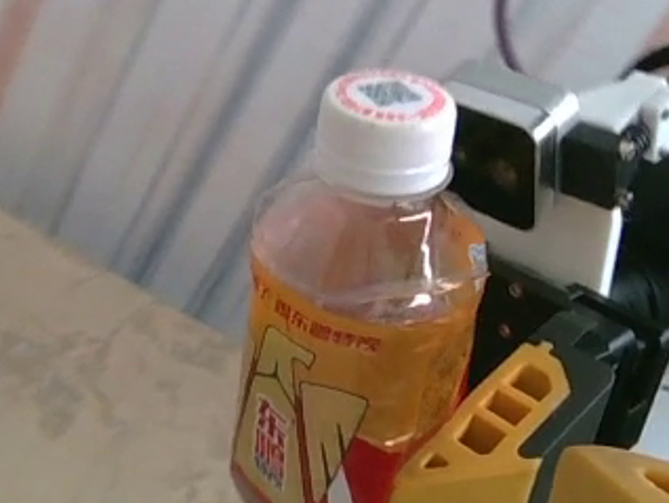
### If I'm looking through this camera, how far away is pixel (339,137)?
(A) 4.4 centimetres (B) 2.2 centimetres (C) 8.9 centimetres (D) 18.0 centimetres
D

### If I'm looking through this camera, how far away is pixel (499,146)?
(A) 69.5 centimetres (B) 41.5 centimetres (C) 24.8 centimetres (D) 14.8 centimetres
C

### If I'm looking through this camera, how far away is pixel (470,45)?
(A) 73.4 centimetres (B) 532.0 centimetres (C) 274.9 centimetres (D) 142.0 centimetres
A

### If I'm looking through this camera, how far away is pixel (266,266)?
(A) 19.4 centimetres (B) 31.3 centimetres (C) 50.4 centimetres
A

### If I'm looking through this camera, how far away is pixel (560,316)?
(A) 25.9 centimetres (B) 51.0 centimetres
A

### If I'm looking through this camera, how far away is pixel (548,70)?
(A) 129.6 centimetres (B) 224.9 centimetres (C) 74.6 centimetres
C

